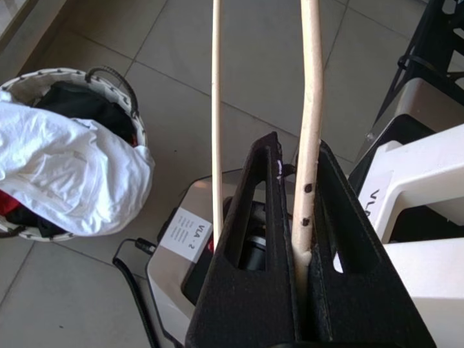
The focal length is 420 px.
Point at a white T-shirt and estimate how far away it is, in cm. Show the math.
Position in the image: (38, 162)
Opposite edges: (20, 202), (55, 113)
Size in the image = sqrt((55 - 20)**2 + (202 - 113)**2) = 96 px
True size ~ 19.1 cm
Depth = focal length * true size / size in the image = 420 * 19.1 / 96 = 83.6 cm
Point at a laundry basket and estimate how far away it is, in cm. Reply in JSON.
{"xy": [121, 94], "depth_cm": 91.9}
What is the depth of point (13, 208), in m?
0.846
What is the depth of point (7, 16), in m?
0.982
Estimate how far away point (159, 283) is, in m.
0.899
